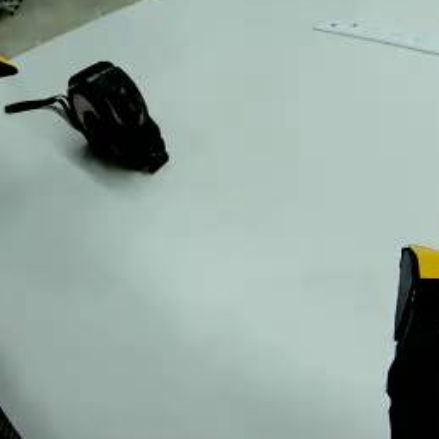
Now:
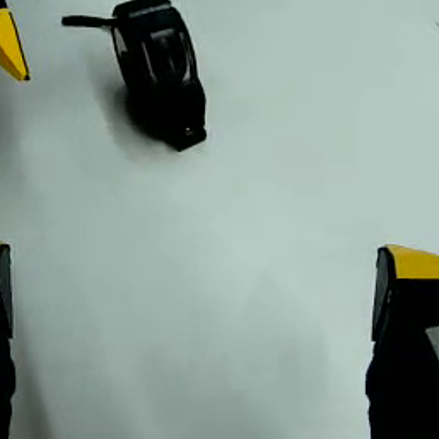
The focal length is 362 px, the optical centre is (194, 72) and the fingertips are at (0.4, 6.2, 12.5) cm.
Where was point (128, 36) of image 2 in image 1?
[92, 96]
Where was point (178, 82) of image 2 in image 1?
[137, 122]
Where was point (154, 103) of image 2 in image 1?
[123, 142]
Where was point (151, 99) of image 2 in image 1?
[120, 140]
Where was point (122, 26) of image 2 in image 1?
[83, 90]
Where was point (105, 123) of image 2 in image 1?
[83, 173]
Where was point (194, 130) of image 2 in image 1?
[159, 153]
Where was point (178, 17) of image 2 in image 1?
[123, 73]
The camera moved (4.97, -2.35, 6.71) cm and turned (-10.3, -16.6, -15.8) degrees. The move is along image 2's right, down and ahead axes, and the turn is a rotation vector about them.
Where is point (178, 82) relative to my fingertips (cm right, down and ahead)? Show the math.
Same point in image 1: (137, 122)
Lens distortion: small
With the camera's turn undone = (137, 122) rotated by (10.3, 16.6, 15.8) degrees = (239, 54)
Shift in x = 239 - 178 = 61 px
Pixels from centre = 239 - 194 = 45 px
Depth = (focal length · move right - pixels from centre · move ahead) / shift = (362 · 4.97 - 45 · 6.71) / 61 = (1799.14 - 301.95) / 61 = 1497.19 / 61 = 24.5 cm
Right of the camera = (x - centre x) · depth / focal length = (178 - 194) · 24.5 / 362 = -1.1 cm
Down from the camera = (y - centre y) · depth / focal length = (82 - 72) · 24.5 / 362 = 0.7 cm
Offset = (right, down, depth) - fingertips = (-1.1, 0.7, 24.5) - (0.4, 6.2, 12.5) = (-1.5, -5.5, 12.0) cm
Between the fingers? no
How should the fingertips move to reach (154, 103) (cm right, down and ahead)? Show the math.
Same point in image 1: (123, 142)
Lens distortion: small
With the camera's turn undone = (123, 142) rotated by (10.3, 16.6, 15.8) degrees = (221, 69)
Shift in x = 221 - 154 = 67 px
Pixels from centre = 221 - 194 = 27 px
Depth = (focal length · move right - pixels from centre · move ahead) / shift = (362 · 4.97 - 27 · 6.71) / 67 = (1799.14 - 181.17) / 67 = 1617.97 / 67 = 24.1 cm
Right of the camera = (x - centre x) · depth / focal length = (154 - 194) · 24.1 / 362 = -2.7 cm
Down from the camera = (y - centre y) · depth / focal length = (103 - 72) · 24.1 / 362 = 2.1 cm
Offset = (right, down, depth) - fingertips = (-2.7, 2.1, 24.1) - (0.4, 6.2, 12.5) = (-3.1, -4.1, 11.6) cm
Between the fingers? no
